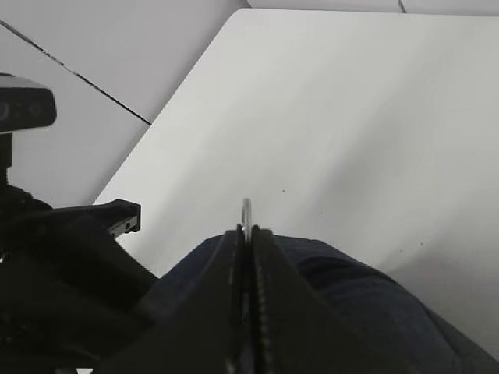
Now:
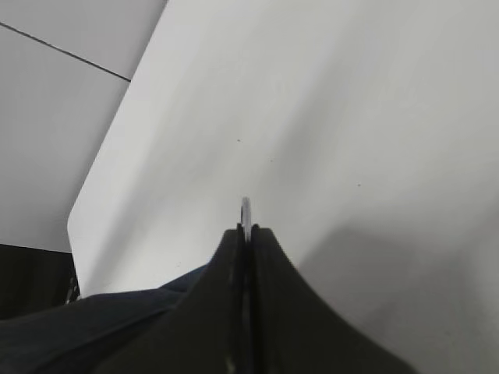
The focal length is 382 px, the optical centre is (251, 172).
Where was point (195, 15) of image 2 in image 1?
[232, 75]
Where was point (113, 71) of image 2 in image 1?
[135, 112]
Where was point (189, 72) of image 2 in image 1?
[223, 123]
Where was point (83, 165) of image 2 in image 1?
[83, 199]
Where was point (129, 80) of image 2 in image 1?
[150, 123]
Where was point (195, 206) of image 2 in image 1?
hidden
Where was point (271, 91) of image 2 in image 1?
[319, 150]
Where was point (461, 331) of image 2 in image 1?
out of view
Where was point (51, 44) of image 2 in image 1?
[84, 78]
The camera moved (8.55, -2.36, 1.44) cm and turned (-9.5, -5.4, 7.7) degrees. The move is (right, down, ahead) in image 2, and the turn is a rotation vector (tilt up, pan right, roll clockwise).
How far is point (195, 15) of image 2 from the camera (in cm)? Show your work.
In image 1: (232, 75)
Lens distortion: small
Corrected for the turn = (232, 75) rotated by (9.5, 5.4, -7.7) degrees = (250, 6)
Disparity in x = 250 − 195 = 55 px
Pixels from centre = 250 − 251 = -1 px
Depth = (focal length × move right − pixels from centre × move ahead) ÷ disparity = (382 × 8.55 − (-1) × 1.44) ÷ 55 = (3266.1 − (-1.44)) ÷ 55 = 3267.54 ÷ 55 = 59.4 cm
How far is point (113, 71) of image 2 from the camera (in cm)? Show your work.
In image 1: (135, 112)
Lens distortion: small
Corrected for the turn = (135, 112) rotated by (9.5, 5.4, -7.7) degrees = (159, 61)
Disparity in x = 159 − 113 = 46 px
Pixels from centre = 159 − 251 = -92 px
Depth = (focal length × move right − pixels from centre × move ahead) ÷ disparity = (382 × 8.55 − (-92) × 1.44) ÷ 46 = (3266.1 − (-132.48)) ÷ 46 = 3398.58 ÷ 46 = 73.9 cm
